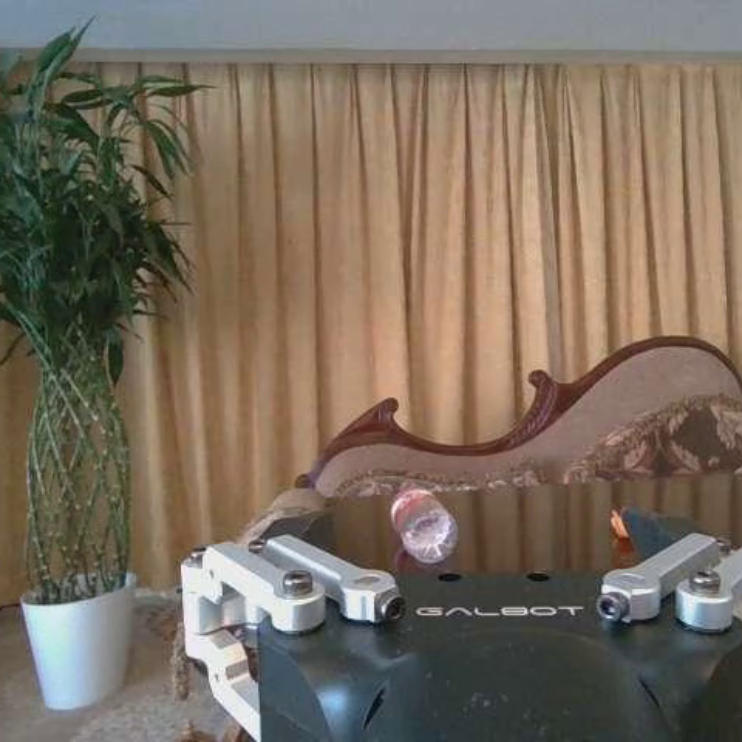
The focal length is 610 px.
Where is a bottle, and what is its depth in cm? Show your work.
Pixel: (424, 524)
Endpoints: (402, 543), (443, 507)
Apparent size = sqrt((443 - 402)^2 + (543 - 507)^2) = 55 px
True size: about 6.2 cm
Depth = focal length * true size / apparent size = 610 * 6.2 / 55 = 68.8 cm
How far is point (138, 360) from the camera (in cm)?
262.2
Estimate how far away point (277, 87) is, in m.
2.667
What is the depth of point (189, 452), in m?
2.648
